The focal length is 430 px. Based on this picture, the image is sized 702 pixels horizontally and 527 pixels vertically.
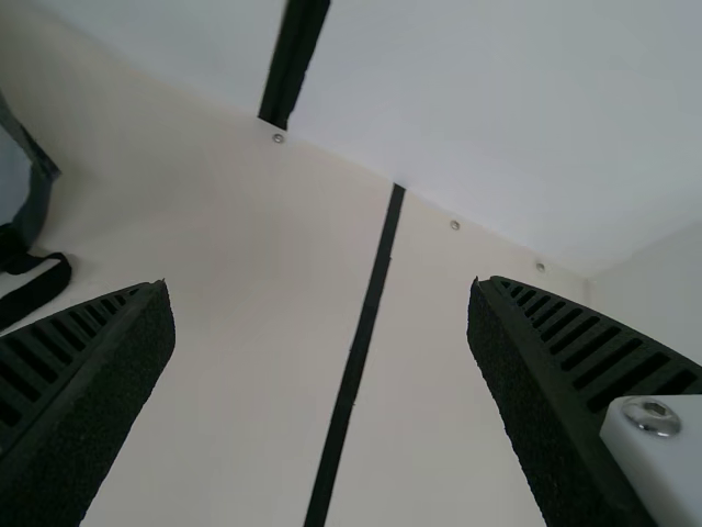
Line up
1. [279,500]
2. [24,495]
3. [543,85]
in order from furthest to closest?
[543,85] > [279,500] > [24,495]

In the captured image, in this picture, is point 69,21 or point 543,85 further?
point 69,21

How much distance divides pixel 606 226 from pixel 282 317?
428mm

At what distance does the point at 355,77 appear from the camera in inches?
18.50

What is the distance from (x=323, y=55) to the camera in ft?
1.50

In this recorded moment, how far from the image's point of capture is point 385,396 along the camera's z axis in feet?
1.40

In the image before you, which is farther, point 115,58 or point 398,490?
point 115,58

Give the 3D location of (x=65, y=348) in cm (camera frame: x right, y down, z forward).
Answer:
(-5.5, 1.6, 8.2)

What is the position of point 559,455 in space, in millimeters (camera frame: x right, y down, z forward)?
(33, 30, 67)

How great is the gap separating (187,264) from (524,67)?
1.249 feet

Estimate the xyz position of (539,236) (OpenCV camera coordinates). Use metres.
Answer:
(0.259, -0.036, 0.593)

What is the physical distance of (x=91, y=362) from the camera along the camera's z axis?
0.263ft

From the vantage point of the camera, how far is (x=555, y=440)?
2.70 inches

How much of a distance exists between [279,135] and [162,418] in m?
0.35

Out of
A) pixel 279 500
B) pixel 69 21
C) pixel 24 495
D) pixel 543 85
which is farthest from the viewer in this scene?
pixel 69 21

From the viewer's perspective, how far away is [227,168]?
487 millimetres

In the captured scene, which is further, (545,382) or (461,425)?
(461,425)

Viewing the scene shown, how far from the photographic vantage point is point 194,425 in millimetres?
352

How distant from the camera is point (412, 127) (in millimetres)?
504

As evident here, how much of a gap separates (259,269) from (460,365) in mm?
243

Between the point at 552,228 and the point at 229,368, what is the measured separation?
0.45m

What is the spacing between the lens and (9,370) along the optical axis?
76 millimetres

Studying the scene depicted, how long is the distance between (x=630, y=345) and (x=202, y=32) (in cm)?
52.0
